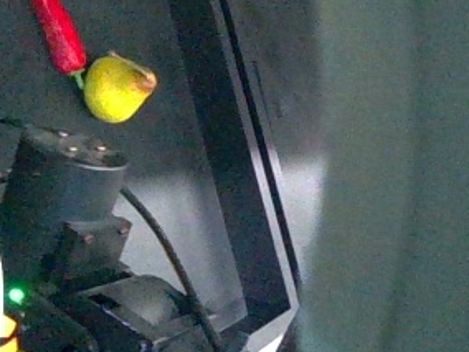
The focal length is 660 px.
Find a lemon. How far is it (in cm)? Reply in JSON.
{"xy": [119, 85], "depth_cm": 71.2}
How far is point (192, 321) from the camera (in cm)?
36.7
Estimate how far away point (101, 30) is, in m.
0.80
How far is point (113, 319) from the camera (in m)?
0.33
